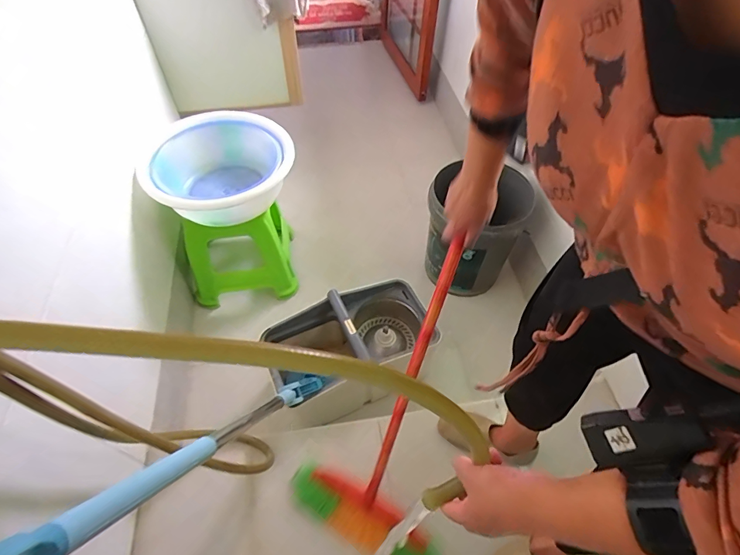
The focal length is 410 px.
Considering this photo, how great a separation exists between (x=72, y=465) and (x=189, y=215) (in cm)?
58.6

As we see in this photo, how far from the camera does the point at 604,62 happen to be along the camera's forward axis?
214mm

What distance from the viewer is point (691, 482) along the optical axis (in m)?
0.246

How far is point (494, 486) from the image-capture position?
13.57 inches

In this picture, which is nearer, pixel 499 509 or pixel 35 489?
pixel 499 509

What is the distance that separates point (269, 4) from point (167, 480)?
4.195 feet

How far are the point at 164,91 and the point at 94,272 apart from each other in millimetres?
703

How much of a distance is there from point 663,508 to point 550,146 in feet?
0.781

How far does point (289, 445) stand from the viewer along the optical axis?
92.3 centimetres

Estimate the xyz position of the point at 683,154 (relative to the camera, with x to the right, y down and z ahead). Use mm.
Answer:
(139, -55, 181)

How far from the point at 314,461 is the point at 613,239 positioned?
0.825 m

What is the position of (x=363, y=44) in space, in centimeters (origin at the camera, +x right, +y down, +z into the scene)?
(-3.9, -145.8, 256.4)

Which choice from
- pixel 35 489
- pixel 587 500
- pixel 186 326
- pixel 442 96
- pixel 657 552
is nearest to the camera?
pixel 657 552

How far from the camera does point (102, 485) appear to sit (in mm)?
754

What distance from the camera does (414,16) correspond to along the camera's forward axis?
1.912 m

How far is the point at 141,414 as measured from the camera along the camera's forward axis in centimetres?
94.7

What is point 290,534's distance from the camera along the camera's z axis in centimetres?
81.2

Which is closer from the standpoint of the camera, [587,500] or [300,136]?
[587,500]

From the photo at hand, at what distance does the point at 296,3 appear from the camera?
1.238 metres

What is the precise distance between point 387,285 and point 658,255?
94.7cm

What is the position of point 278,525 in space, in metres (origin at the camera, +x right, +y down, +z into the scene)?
(-0.184, 0.498, 0.822)

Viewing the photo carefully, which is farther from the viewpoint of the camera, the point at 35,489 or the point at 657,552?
the point at 35,489

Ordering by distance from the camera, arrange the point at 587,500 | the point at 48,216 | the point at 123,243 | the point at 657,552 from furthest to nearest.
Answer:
the point at 123,243
the point at 48,216
the point at 587,500
the point at 657,552
